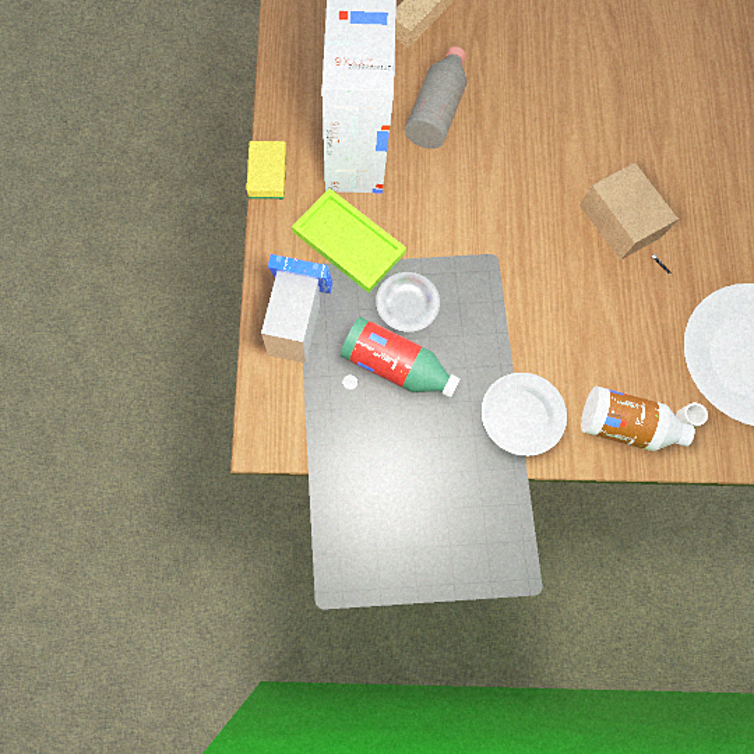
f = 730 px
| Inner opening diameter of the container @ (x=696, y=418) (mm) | 26 millimeters |
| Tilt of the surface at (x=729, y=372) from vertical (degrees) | 90° |
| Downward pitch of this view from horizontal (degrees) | 74° |
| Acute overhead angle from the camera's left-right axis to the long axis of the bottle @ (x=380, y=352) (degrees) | 27° |
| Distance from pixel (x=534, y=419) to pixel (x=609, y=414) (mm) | 105 millimeters |
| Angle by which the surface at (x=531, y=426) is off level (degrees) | 0° |
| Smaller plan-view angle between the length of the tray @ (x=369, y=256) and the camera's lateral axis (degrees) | 40° |
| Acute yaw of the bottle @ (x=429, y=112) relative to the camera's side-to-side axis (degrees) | 70° |
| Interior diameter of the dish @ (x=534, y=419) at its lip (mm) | 110 millimeters |
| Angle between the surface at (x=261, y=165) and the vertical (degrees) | 90° |
